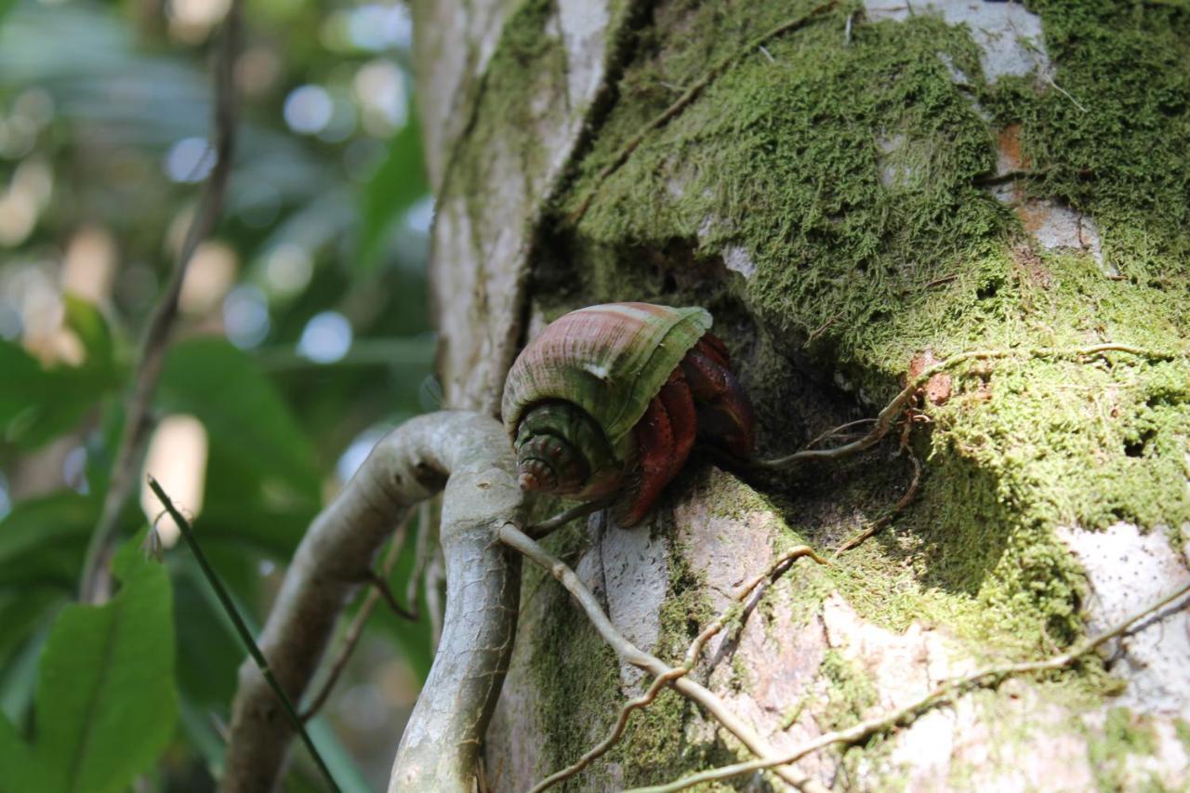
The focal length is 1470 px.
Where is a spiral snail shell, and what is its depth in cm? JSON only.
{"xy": [621, 403], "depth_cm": 41.0}
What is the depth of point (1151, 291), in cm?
40.6
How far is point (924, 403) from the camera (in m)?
0.40
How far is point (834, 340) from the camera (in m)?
0.42
